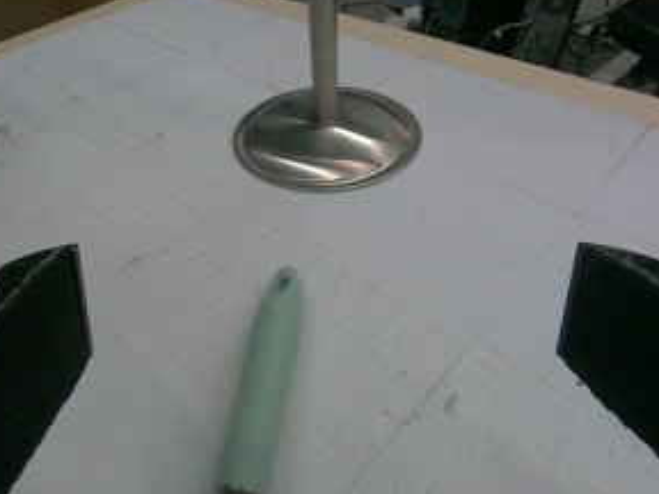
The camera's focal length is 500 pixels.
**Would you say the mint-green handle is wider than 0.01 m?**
Yes.

